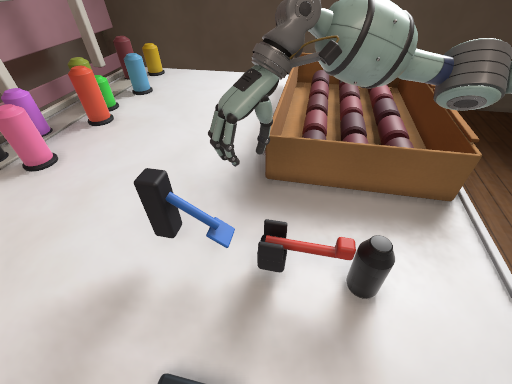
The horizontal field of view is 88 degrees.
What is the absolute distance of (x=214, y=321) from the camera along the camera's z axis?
528mm

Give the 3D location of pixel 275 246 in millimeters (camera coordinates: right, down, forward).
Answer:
(37, 104, 505)

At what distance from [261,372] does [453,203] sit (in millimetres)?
700

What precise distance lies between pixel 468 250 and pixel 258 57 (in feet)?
2.193

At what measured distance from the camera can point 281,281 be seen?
0.591 meters

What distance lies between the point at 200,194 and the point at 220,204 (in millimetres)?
81

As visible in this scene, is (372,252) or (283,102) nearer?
(372,252)

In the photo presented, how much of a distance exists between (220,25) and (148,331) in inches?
125.52

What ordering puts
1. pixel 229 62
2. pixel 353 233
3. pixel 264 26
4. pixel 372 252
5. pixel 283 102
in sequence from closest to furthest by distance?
pixel 372 252, pixel 353 233, pixel 283 102, pixel 264 26, pixel 229 62

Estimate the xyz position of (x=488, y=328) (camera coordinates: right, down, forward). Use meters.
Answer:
(0.449, 0.264, 0.509)

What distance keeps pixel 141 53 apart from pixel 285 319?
372.6 centimetres

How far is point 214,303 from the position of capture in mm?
556

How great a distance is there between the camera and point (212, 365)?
47.1 centimetres

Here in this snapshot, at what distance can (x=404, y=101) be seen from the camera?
4.180ft

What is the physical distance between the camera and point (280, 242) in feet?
1.762

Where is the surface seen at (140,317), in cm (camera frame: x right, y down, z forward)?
(-23.5, 25.6, 53.7)

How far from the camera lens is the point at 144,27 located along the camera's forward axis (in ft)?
10.138

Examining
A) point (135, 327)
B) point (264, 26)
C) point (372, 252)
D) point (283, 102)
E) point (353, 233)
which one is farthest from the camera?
point (264, 26)

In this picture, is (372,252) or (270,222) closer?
(372,252)

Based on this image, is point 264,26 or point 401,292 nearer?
point 401,292

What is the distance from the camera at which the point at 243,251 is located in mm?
653

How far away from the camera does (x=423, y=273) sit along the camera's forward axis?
599 mm

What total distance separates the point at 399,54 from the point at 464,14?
3.000 meters
